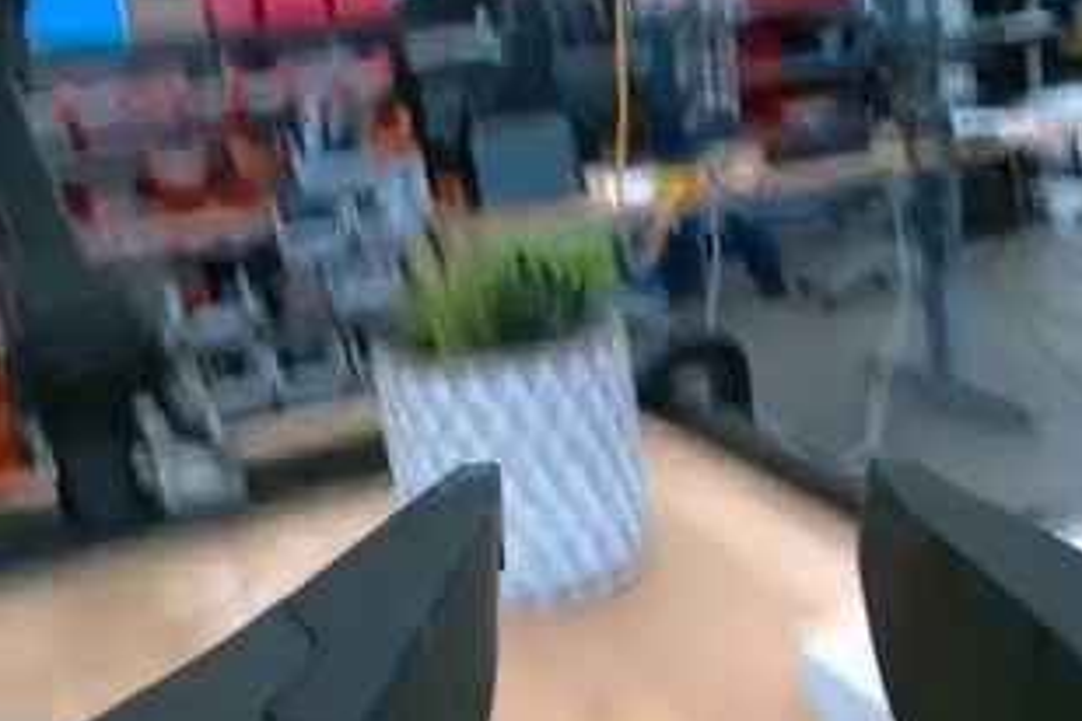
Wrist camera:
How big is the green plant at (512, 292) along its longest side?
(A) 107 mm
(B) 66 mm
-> (A)
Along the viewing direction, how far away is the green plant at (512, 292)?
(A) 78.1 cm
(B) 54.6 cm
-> (B)
